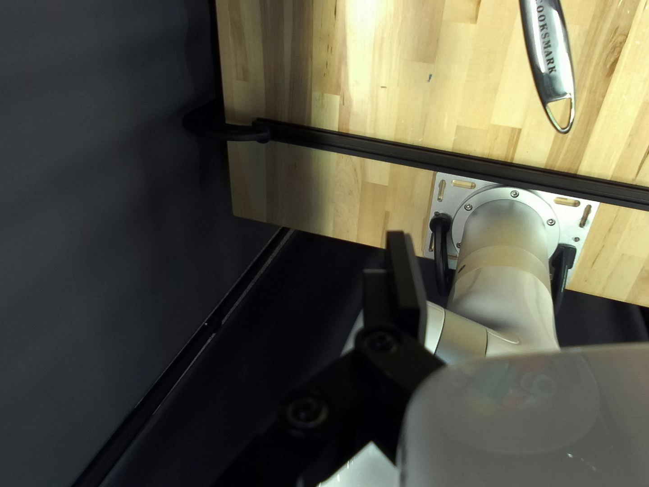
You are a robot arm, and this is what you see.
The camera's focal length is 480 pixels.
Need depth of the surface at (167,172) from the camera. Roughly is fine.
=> From where the picture was taken, the surface at (167,172) is about 67 cm away.
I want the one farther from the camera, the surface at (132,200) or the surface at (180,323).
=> Of the surface at (132,200) and the surface at (180,323), the more distant from the viewpoint is the surface at (180,323).
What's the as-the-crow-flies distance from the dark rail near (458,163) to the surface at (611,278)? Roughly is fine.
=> The surface at (611,278) lies at a distance from the dark rail near (458,163) of about 24 cm.
